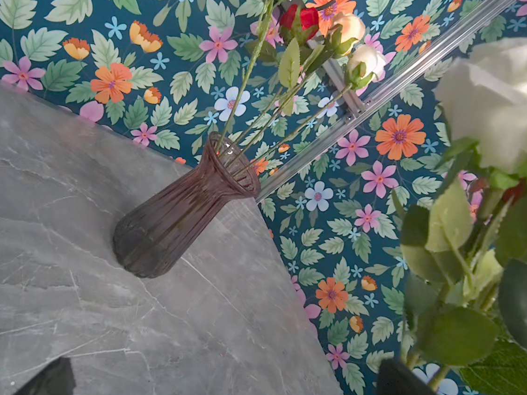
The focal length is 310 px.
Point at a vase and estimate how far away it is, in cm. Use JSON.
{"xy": [157, 231], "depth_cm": 43.3}
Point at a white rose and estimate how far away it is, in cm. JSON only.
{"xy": [500, 93], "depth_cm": 13.0}
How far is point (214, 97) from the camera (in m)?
0.693
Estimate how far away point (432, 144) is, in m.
0.811
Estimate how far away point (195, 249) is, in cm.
62.4
